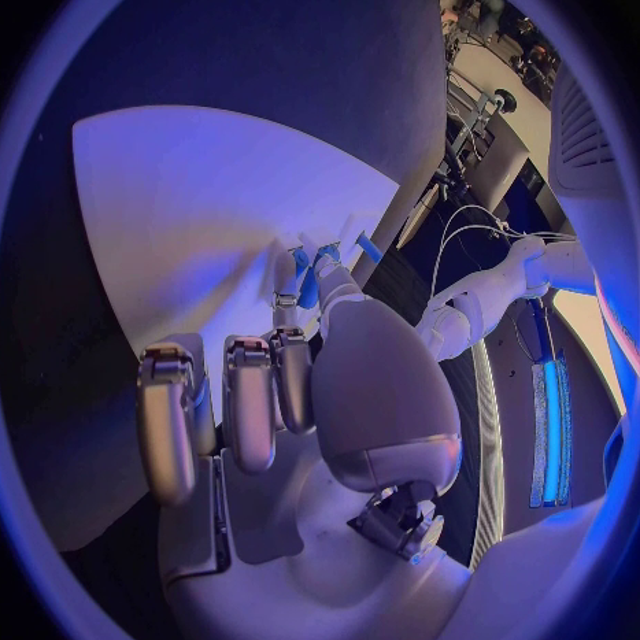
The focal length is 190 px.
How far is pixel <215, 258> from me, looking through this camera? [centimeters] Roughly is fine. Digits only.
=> 10
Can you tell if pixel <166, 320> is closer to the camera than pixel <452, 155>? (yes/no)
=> yes
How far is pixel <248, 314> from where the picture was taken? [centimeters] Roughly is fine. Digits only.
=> 17
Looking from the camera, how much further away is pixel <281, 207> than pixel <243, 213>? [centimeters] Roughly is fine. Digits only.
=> 2
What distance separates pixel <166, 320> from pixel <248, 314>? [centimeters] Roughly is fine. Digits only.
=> 8
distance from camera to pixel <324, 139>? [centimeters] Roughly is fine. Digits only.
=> 10
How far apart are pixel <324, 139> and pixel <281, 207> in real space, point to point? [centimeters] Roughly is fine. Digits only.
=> 5
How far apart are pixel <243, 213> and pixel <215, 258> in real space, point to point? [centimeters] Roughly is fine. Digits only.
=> 3
